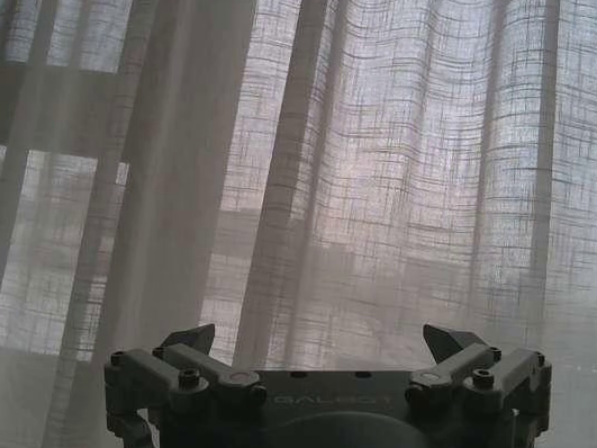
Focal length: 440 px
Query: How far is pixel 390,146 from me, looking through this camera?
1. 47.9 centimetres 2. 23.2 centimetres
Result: 1.
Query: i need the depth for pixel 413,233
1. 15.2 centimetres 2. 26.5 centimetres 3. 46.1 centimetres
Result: 3.
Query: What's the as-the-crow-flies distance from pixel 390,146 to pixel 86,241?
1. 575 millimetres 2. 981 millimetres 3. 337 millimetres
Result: 3.
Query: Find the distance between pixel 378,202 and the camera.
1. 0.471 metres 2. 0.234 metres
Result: 1.
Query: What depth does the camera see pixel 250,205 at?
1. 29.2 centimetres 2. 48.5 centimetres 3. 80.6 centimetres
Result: 2.
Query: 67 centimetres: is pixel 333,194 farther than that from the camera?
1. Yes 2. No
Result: 2.
